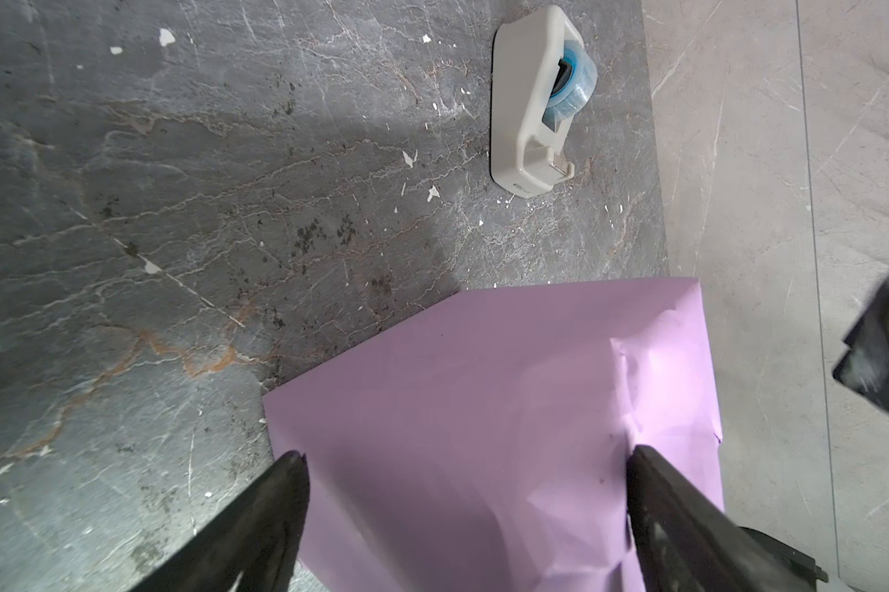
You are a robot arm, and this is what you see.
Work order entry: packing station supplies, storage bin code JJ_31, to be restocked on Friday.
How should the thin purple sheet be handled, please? Grip it gently to avoid creasing or tearing.
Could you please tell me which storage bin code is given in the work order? The storage bin code is JJ_31.
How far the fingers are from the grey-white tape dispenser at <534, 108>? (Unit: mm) ~224 mm.
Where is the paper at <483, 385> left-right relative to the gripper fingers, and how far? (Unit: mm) Right 5 mm.
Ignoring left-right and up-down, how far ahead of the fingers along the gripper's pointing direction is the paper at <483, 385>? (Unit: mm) ~15 mm.
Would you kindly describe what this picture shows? A creased purple sheet lies between two dark gripper fingers on a dark, veined stone-like surface, with a pale tape dispenser nearby and a light tiled floor to the right.
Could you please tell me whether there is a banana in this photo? No, there isn't.
